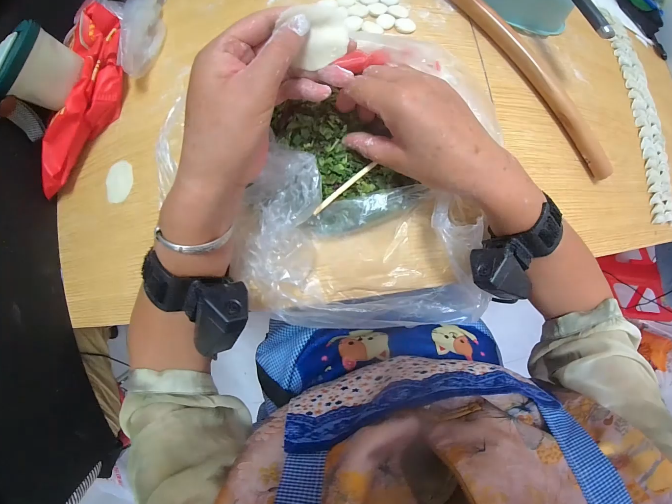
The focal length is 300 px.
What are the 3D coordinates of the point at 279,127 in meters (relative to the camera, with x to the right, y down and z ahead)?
(-0.052, -0.106, 0.242)

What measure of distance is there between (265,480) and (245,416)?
12.7cm

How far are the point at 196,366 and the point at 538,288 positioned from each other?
12.58 inches

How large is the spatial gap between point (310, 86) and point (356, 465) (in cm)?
23.9

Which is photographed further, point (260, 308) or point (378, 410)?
point (260, 308)

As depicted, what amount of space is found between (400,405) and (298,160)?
0.195 metres

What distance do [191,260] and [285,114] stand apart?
0.141 m

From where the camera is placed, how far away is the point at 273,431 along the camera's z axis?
0.205m

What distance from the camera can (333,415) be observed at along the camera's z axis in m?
0.217

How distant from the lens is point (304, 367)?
37.8 centimetres

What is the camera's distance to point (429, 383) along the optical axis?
20.8cm

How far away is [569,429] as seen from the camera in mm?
142

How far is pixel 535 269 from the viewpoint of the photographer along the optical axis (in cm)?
21.9

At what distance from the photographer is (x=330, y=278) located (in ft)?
0.908

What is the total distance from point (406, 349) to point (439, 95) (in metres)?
0.286

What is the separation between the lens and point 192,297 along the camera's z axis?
0.204 meters

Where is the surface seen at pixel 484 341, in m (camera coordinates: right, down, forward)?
(0.216, 0.134, 0.395)

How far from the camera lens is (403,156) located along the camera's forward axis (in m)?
0.204

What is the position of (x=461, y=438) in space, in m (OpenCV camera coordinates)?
(0.075, 0.120, 0.154)
